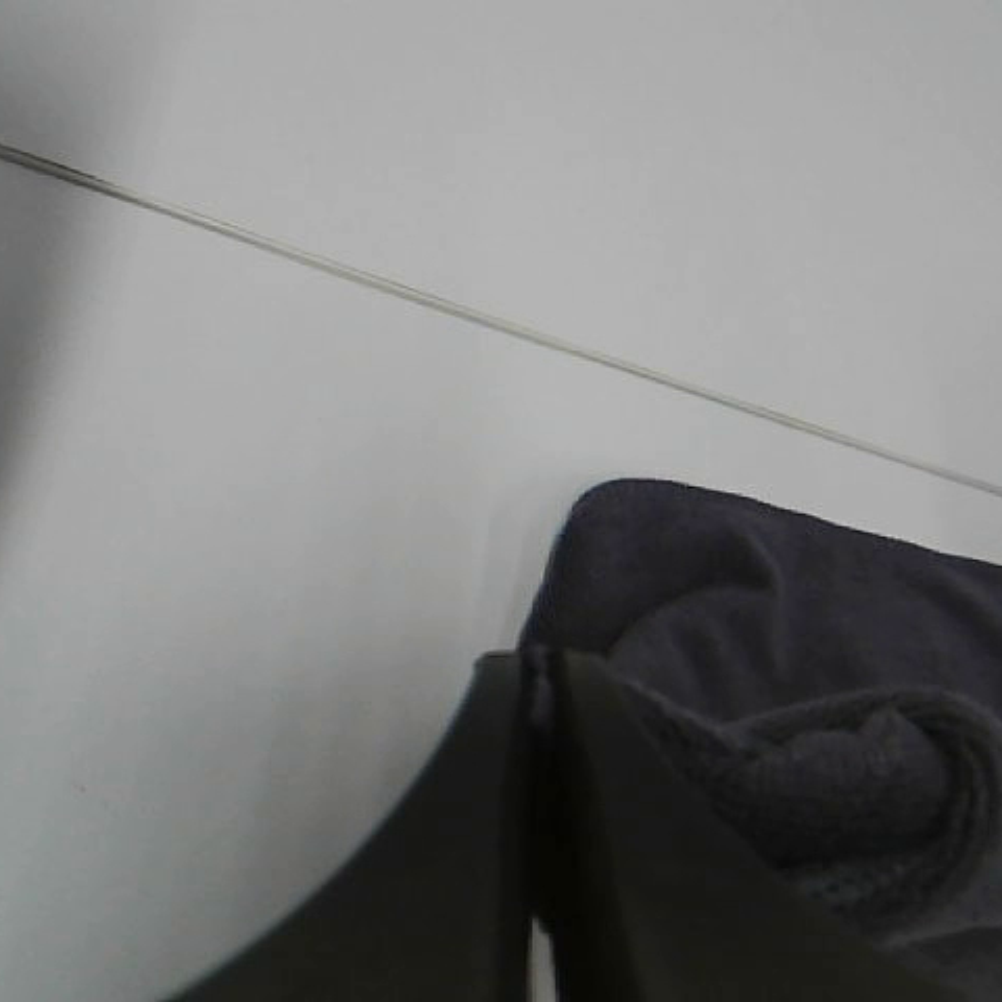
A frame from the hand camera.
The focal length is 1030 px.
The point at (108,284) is 0 millimeters above the table.
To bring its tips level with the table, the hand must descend 161 millimeters.
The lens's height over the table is 271 millimeters.
